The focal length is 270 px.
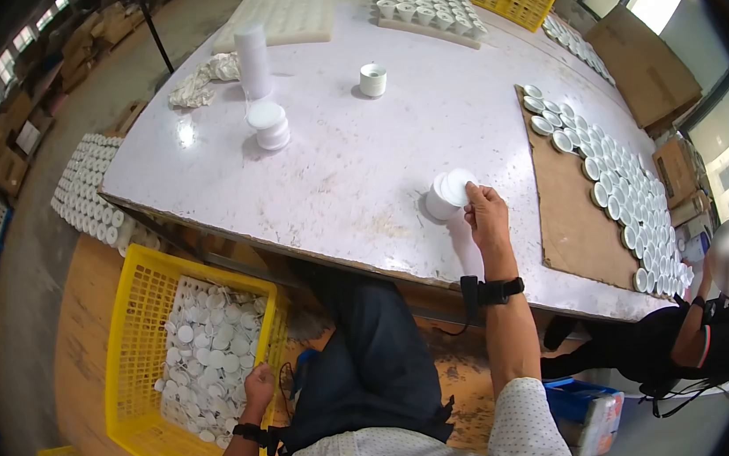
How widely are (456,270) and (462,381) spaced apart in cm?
96.6

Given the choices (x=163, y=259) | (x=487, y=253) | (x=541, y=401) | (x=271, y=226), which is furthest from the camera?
(x=163, y=259)

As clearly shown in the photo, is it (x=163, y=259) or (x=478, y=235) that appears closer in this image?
(x=478, y=235)

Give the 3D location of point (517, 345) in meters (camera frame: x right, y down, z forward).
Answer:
(0.220, 0.164, 0.314)

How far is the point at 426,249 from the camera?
46.1cm

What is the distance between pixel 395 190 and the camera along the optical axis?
499 mm

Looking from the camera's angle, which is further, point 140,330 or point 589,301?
point 140,330

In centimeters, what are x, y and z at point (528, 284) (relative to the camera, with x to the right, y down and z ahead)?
(33.0, 10.9, 46.5)

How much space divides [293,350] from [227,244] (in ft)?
1.916

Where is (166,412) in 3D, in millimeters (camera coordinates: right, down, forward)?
(-869, 807, 736)

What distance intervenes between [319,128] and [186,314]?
938 mm

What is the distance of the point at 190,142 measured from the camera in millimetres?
488

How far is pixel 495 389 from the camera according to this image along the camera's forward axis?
32.6 centimetres

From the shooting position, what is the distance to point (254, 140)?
1.639 feet

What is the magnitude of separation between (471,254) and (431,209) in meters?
0.112

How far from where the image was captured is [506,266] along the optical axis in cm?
36.8

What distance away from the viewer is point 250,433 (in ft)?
1.191

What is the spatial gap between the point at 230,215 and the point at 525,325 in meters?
0.515

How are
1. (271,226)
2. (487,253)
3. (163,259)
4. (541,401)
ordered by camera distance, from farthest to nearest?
(163,259) > (271,226) > (487,253) > (541,401)

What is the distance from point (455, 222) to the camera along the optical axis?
48.7 centimetres

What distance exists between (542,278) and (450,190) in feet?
0.932

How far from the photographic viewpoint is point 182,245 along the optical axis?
97.8cm

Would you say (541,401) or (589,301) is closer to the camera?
(541,401)
